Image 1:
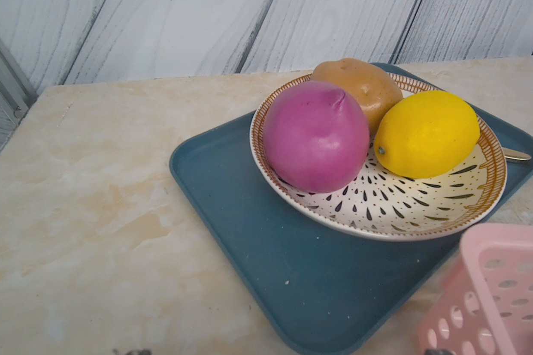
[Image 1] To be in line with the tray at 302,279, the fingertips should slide 19 mm to the right.
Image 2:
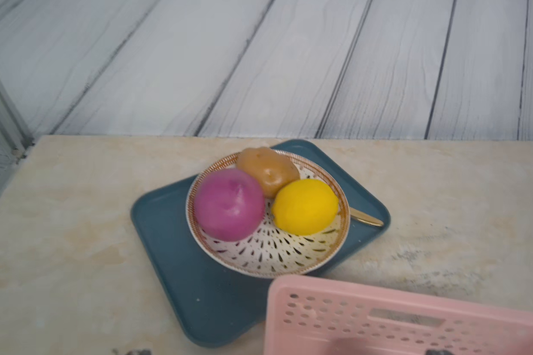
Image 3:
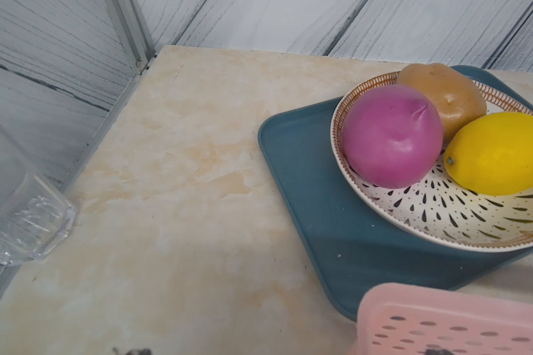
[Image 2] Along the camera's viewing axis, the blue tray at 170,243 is 348 mm out.
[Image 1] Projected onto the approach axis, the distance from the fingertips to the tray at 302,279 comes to 86 mm.
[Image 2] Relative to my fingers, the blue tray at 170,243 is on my left.
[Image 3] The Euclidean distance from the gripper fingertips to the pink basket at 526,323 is 120 mm.
